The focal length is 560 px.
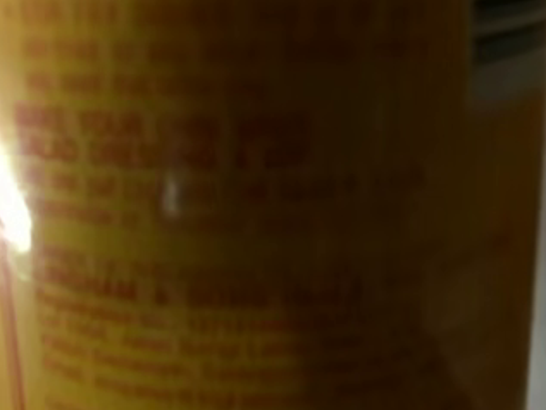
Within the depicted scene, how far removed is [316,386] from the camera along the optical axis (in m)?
0.051

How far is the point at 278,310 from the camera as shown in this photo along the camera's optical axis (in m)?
0.049

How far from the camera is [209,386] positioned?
50 mm

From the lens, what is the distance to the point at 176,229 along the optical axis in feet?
0.153

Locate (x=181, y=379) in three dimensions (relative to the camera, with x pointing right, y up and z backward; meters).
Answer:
(-0.008, -0.016, -0.050)

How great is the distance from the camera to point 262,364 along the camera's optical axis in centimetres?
5.0

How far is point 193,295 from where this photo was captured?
1.89 inches

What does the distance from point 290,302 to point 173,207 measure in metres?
0.013

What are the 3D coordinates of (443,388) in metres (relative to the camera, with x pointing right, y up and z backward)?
(0.017, -0.018, -0.057)

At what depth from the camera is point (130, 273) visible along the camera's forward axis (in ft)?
0.157

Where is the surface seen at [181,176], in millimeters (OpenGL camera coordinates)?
(-7, 2, -46)

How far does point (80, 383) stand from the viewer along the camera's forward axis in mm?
53

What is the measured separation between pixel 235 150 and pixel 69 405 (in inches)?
1.18

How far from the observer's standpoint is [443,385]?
0.185 feet
